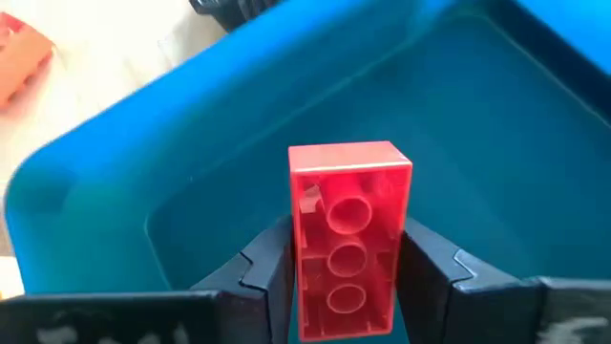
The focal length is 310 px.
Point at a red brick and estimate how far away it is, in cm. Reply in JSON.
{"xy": [348, 234], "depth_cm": 8.7}
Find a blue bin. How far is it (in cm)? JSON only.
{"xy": [115, 210], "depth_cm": 15.7}
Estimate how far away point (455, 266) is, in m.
0.067
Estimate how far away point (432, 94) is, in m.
0.179
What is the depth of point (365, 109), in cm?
18.2
